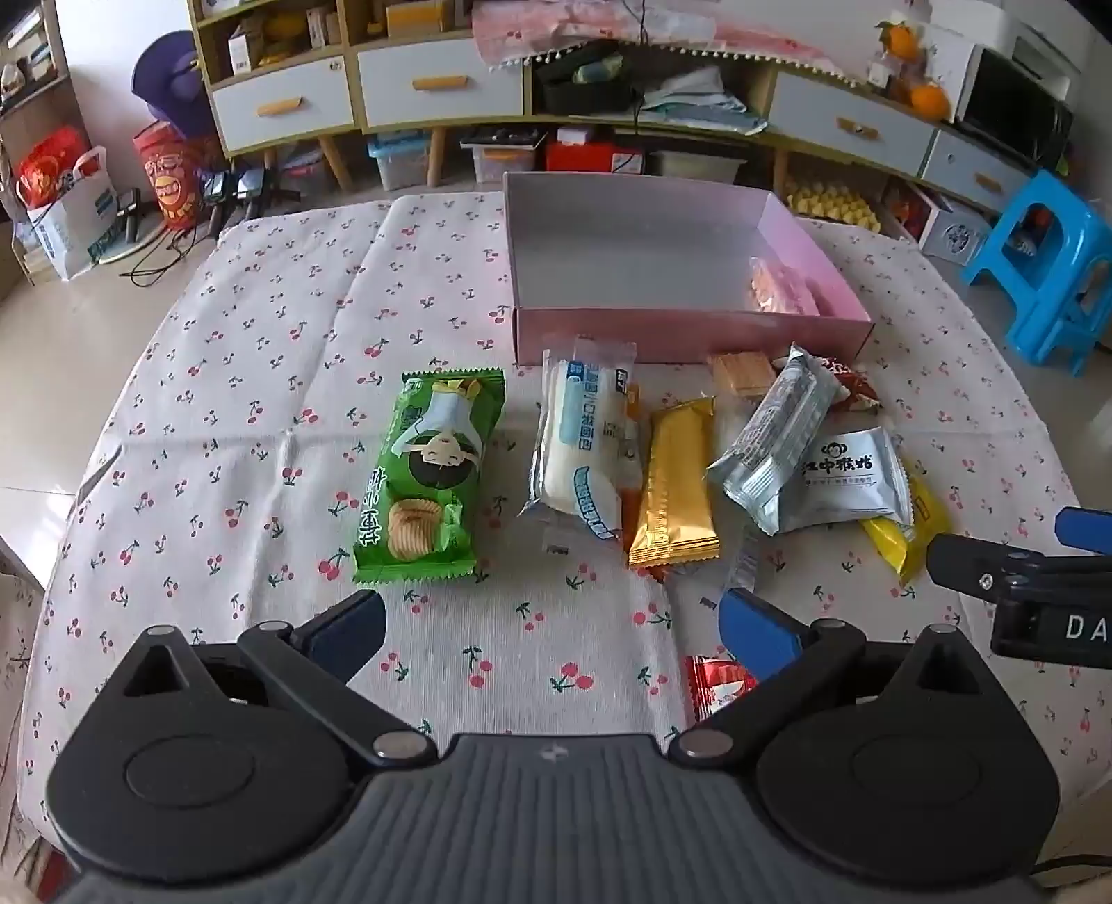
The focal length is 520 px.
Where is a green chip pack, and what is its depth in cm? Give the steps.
Position in the image: (418, 503)
Endpoints: (376, 466), (477, 484)
Size in pixels = √((477 - 376)² + (484 - 466)²) = 103 px
Actual size ≈ 4.7 cm
Distance = focal length × actual size / size in pixels = 520 × 4.7 / 103 = 23.7 cm
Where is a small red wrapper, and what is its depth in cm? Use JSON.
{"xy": [716, 682], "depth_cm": 19.9}
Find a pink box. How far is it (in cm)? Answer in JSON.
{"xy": [619, 259], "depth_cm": 38.8}
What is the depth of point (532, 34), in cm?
76.7
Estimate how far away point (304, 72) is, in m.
0.786
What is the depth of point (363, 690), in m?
0.206
